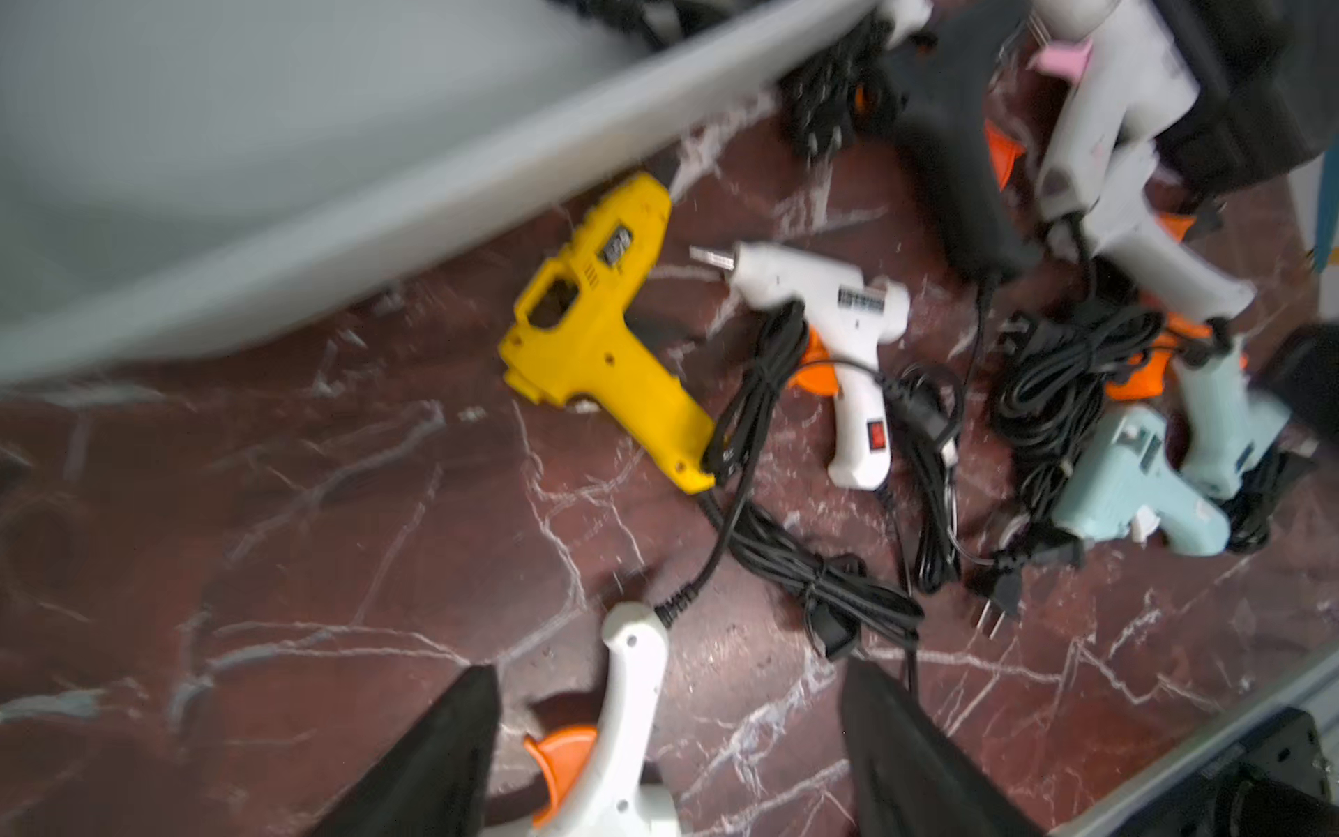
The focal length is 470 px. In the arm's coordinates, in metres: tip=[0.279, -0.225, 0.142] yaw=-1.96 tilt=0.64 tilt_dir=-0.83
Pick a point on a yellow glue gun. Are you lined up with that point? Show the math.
Yellow glue gun: at (569, 350)
Going straight down, the gripper lands at: (584, 561)
Gap right in the image: about -0.012 m
Gap up in the image: about 0.087 m
Image right, in the arm's axes = (cos(yaw), sin(yaw)) = (cos(-1.96), sin(-1.96)) = (-0.379, -0.925)
Image up, in the arm's axes = (-sin(yaw), cos(yaw)) = (0.925, -0.379)
Move = gap right * image right + gap up * image up = -0.012 * (-0.379, -0.925) + 0.087 * (0.925, -0.379) = (0.085, -0.022) m
Target = tip + move = (0.279, -0.225) + (0.085, -0.022) = (0.364, -0.247) m
Distance to move = sqrt(0.085^2 + (-0.022)^2) = 0.088 m
Lined up (within 0.02 m)? 0.088 >= 0.02, so no
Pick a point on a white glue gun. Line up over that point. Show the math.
White glue gun: at (858, 318)
Going straight down, the gripper lands at: (584, 561)
Gap right in the image: about 0.138 m
Gap up in the image: about 0.113 m
Image right, in the arm's axes = (cos(yaw), sin(yaw)) = (cos(-1.96), sin(-1.96)) = (-0.379, -0.925)
Image up, in the arm's axes = (-sin(yaw), cos(yaw)) = (0.925, -0.379)
Move = gap right * image right + gap up * image up = 0.138 * (-0.379, -0.925) + 0.113 * (0.925, -0.379) = (0.052, -0.170) m
Target = tip + move = (0.279, -0.225) + (0.052, -0.170) = (0.331, -0.395) m
Distance to move = sqrt(0.052^2 + (-0.170)^2) = 0.178 m
Lined up already (within 0.02 m)? 0.178 >= 0.02, so no
